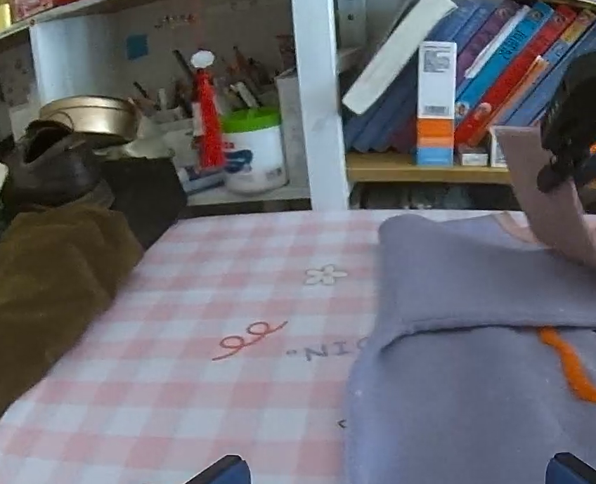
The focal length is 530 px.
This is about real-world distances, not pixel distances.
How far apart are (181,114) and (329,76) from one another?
32.6 centimetres

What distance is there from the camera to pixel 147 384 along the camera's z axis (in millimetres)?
349

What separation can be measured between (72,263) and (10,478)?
7.91 inches

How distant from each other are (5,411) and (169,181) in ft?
1.218

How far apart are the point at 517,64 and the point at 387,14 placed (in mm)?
271

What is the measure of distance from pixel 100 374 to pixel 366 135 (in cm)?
43.0

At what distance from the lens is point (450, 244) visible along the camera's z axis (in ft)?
1.414

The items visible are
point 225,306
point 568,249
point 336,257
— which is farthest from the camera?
point 336,257

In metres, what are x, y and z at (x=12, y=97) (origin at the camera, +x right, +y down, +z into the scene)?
(-0.615, -0.325, 0.973)

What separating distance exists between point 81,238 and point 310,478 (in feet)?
1.020

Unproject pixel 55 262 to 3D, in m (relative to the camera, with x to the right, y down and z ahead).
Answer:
(-0.215, 0.010, 0.428)

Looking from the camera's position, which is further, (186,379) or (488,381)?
(186,379)

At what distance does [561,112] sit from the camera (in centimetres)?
25.5

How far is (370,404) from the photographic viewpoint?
11.03 inches

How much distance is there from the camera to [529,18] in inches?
21.53

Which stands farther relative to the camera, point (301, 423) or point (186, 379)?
point (186, 379)

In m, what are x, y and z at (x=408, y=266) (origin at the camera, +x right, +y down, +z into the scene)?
(0.087, 0.019, 0.406)

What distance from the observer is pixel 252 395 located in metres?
0.323

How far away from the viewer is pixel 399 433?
25.8 cm

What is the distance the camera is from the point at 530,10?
54.2 cm

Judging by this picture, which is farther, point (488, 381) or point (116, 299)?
point (116, 299)

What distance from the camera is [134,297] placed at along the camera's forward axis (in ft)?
1.554

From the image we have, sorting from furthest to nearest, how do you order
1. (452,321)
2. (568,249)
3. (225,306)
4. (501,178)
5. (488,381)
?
(501,178) > (225,306) > (568,249) > (452,321) > (488,381)
